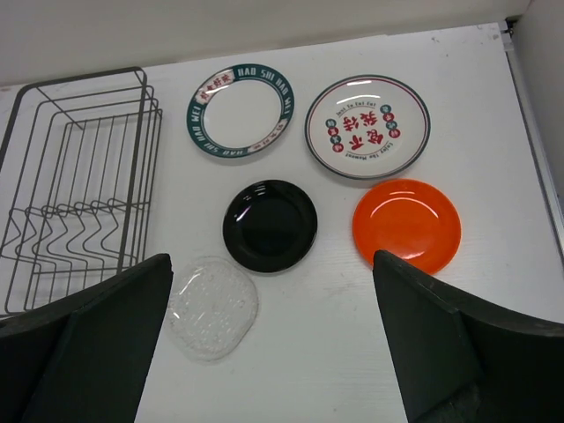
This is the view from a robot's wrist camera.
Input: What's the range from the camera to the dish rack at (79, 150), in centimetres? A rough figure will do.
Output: 68 cm
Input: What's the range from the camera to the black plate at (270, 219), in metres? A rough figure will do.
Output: 0.56 m
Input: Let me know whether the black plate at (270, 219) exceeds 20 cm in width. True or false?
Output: false
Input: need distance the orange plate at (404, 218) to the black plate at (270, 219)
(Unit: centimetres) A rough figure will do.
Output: 20 cm
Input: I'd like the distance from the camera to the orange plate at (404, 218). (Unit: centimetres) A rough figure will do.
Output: 52 cm
